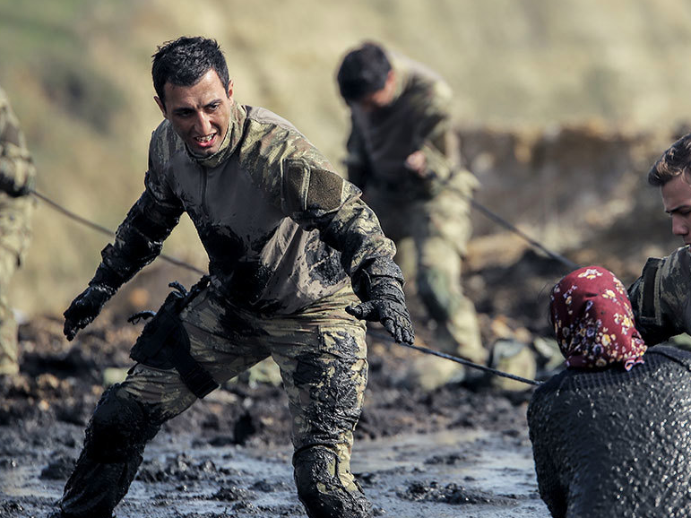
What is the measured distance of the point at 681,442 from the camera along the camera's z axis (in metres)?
7.42

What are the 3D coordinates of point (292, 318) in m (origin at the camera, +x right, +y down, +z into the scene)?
(-0.21, 0.24, 10.32)

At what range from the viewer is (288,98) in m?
54.6

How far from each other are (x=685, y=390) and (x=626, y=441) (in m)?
0.25

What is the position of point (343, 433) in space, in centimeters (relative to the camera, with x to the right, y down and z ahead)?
(-1, 70, 1019)

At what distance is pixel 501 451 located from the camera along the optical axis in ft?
48.4

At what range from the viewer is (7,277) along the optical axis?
17086mm

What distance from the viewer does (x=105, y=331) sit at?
82.9 feet

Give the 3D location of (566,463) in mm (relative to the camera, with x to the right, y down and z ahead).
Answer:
(669, 619, 7646)

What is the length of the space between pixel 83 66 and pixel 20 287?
25.6 ft

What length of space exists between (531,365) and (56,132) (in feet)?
102

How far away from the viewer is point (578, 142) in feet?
139

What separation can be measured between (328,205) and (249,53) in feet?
150

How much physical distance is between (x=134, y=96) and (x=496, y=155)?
9.80 meters

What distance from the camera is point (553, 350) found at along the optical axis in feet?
63.8

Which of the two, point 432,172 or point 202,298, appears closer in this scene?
point 202,298

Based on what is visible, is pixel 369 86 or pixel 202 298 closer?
pixel 202 298

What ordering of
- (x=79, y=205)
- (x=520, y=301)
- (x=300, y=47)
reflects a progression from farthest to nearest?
(x=300, y=47)
(x=79, y=205)
(x=520, y=301)

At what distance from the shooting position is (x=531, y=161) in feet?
142

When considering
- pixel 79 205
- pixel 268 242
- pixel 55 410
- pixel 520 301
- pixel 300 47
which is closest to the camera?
pixel 268 242

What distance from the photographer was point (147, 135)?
2023 inches

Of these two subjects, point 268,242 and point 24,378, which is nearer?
point 268,242

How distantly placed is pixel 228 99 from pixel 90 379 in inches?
380
